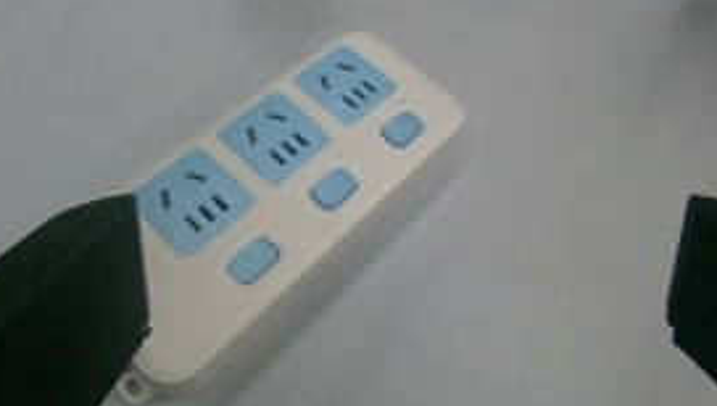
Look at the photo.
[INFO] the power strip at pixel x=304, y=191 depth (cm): 22.0
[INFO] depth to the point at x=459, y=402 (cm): 22.1
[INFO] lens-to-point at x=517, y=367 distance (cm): 23.1
